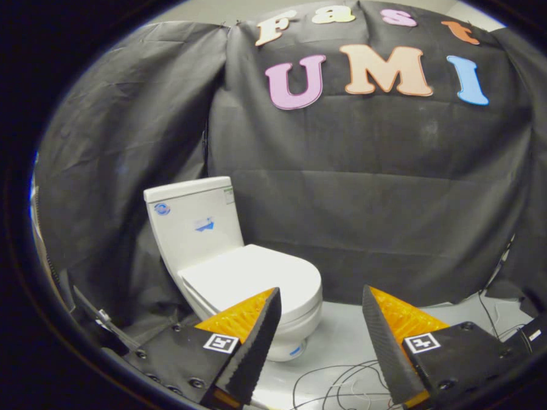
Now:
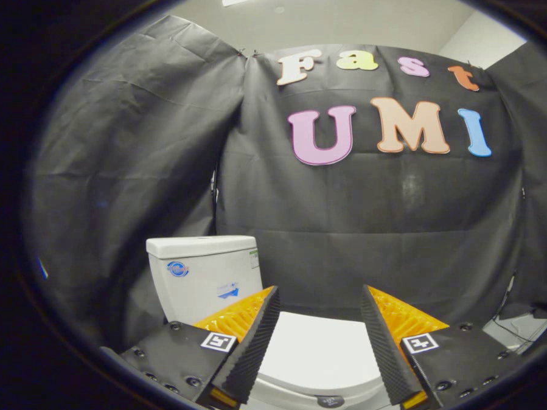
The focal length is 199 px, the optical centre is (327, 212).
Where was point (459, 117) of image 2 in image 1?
[448, 63]
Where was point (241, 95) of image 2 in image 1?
[223, 59]
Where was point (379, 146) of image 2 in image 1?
[348, 88]
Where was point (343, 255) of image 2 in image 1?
[315, 194]
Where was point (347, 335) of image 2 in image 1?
[286, 267]
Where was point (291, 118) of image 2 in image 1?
[267, 71]
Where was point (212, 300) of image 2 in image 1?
[190, 232]
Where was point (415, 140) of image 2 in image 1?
[389, 82]
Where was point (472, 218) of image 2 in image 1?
[458, 167]
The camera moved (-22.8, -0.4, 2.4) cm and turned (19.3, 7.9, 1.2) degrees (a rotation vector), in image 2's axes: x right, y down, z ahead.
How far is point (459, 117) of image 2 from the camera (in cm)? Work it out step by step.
Same point in image 1: (448, 63)
Lens distortion: too large to triangulate
Depth ≈ 69.2 cm
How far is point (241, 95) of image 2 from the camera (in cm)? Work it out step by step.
Same point in image 1: (223, 59)
Lens distortion: too large to triangulate
Depth ≈ 80.6 cm
